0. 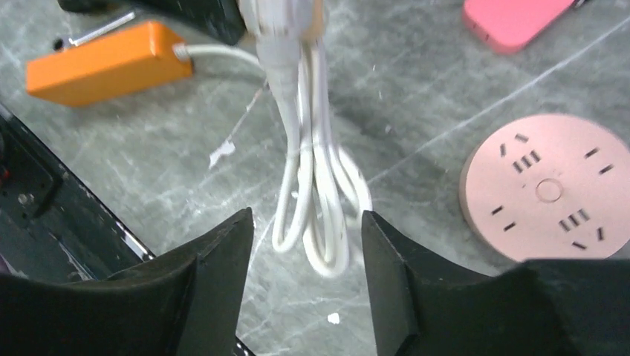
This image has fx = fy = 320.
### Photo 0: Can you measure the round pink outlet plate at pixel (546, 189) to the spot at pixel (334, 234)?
About 14.3 cm.

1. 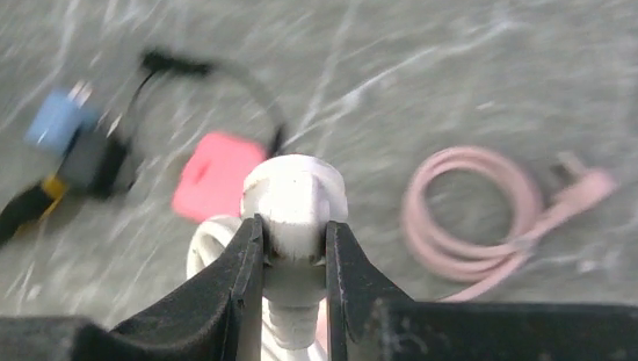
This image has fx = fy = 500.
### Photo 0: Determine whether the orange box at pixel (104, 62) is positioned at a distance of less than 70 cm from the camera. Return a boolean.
True

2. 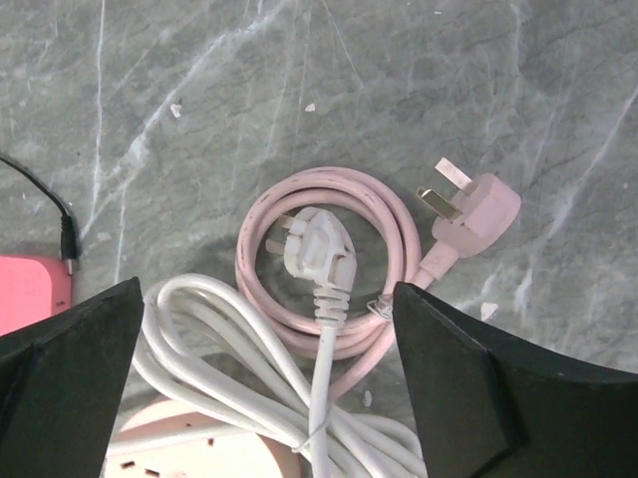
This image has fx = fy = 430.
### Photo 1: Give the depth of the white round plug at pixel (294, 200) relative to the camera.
About 14.2 cm.

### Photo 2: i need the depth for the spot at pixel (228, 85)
About 23.1 cm.

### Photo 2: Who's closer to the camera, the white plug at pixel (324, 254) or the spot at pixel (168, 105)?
The white plug at pixel (324, 254).

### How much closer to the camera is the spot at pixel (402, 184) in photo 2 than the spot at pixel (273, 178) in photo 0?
6.5 cm.

